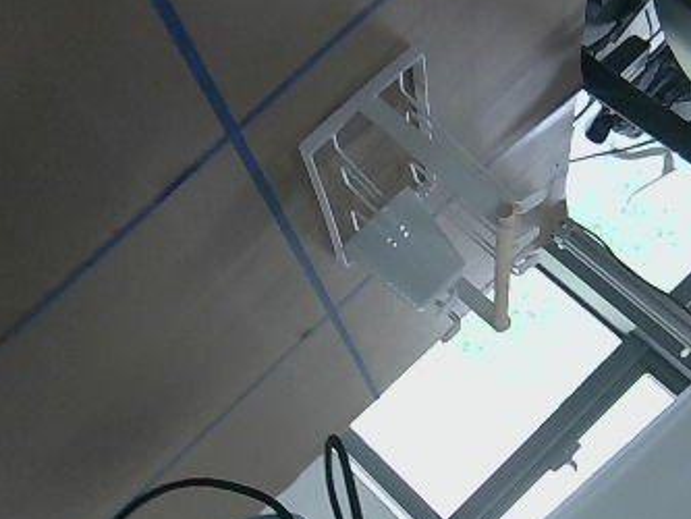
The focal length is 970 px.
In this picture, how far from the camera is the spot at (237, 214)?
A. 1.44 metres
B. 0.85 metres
B. 0.85 metres
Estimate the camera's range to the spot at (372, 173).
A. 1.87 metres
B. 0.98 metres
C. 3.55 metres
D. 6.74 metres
B. 0.98 metres
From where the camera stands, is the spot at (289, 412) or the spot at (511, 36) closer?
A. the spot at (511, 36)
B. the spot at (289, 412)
A. the spot at (511, 36)
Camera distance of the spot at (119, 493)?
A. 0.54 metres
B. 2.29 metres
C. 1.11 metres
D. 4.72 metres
C. 1.11 metres
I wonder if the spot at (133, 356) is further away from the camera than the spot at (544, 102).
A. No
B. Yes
A. No
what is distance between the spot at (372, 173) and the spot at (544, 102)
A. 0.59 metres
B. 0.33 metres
B. 0.33 metres
